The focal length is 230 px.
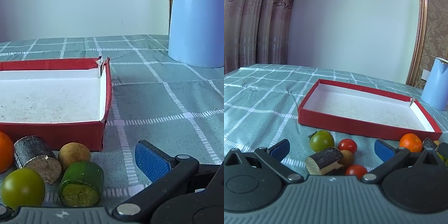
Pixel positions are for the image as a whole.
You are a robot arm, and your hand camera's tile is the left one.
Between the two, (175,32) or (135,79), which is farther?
(175,32)

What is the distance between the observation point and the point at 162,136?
254 millimetres

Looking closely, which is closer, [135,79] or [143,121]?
[143,121]

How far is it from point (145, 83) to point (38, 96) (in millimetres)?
174

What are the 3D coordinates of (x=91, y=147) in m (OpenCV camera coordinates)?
(-0.020, 0.035, 0.226)

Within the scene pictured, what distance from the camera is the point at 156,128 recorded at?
0.876 feet

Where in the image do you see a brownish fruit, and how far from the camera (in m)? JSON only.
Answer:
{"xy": [73, 153], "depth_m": 0.193}

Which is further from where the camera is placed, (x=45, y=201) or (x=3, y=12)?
(x=3, y=12)

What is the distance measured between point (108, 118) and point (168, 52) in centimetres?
32.0

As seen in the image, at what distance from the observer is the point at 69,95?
0.33 metres

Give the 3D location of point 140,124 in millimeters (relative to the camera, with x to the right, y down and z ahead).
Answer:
(35, 15, 274)

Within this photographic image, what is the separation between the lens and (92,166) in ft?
0.58

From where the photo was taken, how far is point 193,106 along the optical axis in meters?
0.31

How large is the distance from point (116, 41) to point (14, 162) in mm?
527

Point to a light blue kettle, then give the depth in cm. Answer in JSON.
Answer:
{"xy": [198, 13], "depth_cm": 42.4}

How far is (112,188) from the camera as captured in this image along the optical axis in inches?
7.35

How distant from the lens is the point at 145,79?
0.39 meters

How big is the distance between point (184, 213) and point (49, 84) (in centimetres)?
33.5

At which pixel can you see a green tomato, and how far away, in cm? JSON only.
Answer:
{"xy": [22, 187], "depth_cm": 14.4}

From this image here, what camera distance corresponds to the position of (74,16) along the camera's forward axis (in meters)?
1.11
